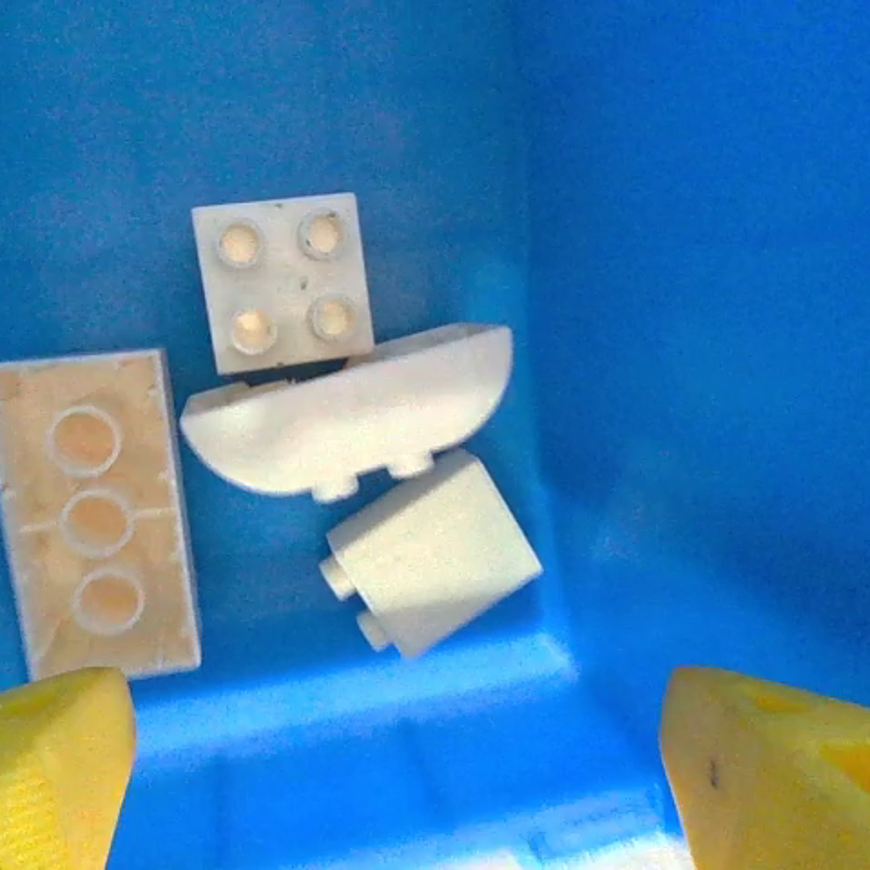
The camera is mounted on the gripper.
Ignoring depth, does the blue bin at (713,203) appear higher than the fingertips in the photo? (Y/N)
Y
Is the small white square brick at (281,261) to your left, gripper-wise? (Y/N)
Y
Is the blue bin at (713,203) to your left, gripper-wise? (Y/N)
N
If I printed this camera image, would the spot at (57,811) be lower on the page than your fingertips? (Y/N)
Y
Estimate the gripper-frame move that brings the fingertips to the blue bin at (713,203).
47 millimetres to the right, then 57 millimetres up, then 42 millimetres forward
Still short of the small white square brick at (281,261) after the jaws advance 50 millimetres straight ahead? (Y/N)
Y
